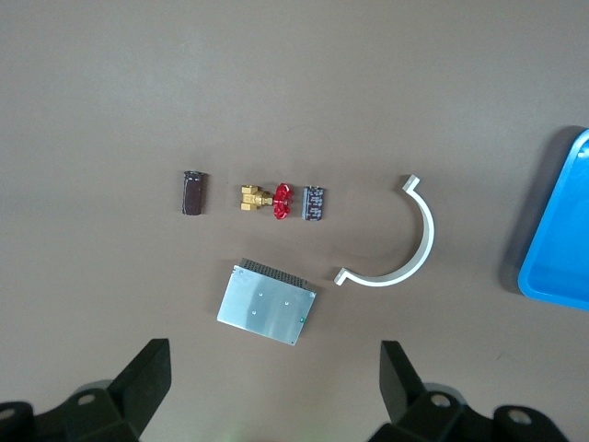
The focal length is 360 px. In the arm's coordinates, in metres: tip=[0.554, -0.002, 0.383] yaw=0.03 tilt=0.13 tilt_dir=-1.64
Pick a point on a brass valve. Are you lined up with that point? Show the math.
Brass valve: at (254, 198)
Spot straight below the gripper: (293, 209)
Error right in the picture ≈ -0.055 m
Error up in the picture ≈ 0.023 m
Picture right, in the arm's axes = (cos(yaw), sin(yaw)) = (cos(0.03), sin(0.03)) = (1.000, 0.030)
Picture up, in the arm's axes = (-sin(yaw), cos(yaw)) = (-0.030, 1.000)
Move = error right × picture right + error up × picture up = -0.055 × (1.000, 0.030) + 0.023 × (-0.030, 1.000) = (-0.056, 0.021) m
Goal = tip + move = (0.554, -0.002) + (-0.056, 0.021) = (0.498, 0.019) m
Length of the move = √((-0.056)² + 0.021²) = 0.060 m
Lined up (within 0.02 m)? 0.060 ≥ 0.02, so no
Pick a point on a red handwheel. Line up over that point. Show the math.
Red handwheel: at (282, 198)
Spot straight below the gripper: (293, 209)
Error right in the picture ≈ -0.013 m
Error up in the picture ≈ 0.023 m
Picture right, in the arm's axes = (cos(yaw), sin(yaw)) = (cos(0.03), sin(0.03)) = (1.000, 0.030)
Picture up, in the arm's axes = (-sin(yaw), cos(yaw)) = (-0.030, 1.000)
Move = error right × picture right + error up × picture up = -0.013 × (1.000, 0.030) + 0.023 × (-0.030, 1.000) = (-0.014, 0.023) m
Goal = tip + move = (0.554, -0.002) + (-0.014, 0.023) = (0.540, 0.021) m
Length of the move = √((-0.014)² + 0.023²) = 0.027 m
Already lined up (within 0.02 m)? 0.027 ≥ 0.02, so no
